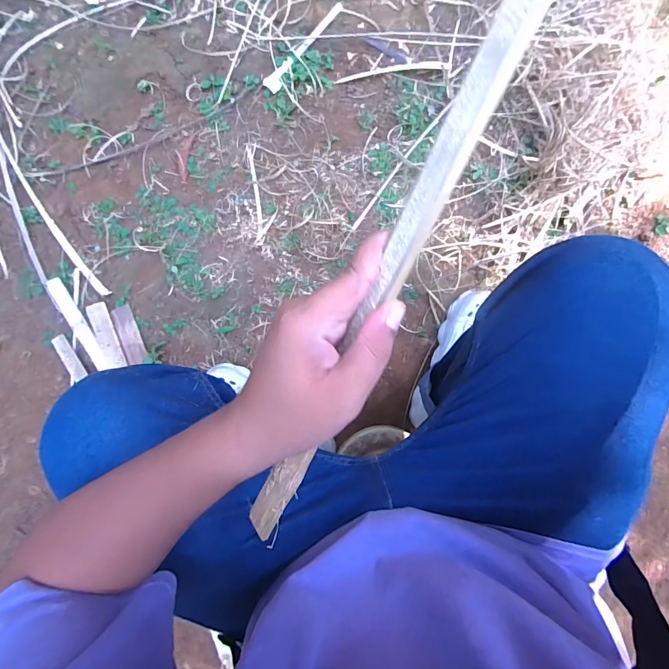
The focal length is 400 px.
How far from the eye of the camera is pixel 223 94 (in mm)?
735

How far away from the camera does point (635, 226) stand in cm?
75.4

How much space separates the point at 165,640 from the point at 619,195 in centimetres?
93.0

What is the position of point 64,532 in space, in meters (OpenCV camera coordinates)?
(-0.190, 0.140, 0.280)

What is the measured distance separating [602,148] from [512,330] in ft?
1.614

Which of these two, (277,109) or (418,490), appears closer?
(418,490)

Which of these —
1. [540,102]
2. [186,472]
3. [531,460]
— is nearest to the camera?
[186,472]

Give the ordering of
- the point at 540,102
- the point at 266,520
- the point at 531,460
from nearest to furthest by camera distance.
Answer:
the point at 266,520 < the point at 531,460 < the point at 540,102

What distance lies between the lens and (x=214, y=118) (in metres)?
0.746

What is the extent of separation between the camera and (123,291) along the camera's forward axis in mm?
768

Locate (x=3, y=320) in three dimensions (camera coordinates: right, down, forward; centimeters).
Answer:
(-64.3, -2.8, 75.9)

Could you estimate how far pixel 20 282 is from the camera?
0.764 metres

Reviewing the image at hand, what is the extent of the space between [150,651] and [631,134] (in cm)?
89.9

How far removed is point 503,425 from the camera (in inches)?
14.40

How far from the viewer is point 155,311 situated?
77.0cm

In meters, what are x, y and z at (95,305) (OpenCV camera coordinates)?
(-0.454, -0.056, 0.745)

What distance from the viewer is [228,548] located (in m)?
0.368

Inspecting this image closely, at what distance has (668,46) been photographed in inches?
28.20

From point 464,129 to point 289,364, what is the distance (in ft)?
0.492

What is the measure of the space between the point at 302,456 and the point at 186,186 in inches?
26.32

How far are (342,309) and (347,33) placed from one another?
74.5 centimetres

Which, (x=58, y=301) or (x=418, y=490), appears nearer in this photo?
(x=418, y=490)

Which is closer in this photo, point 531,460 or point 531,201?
point 531,460
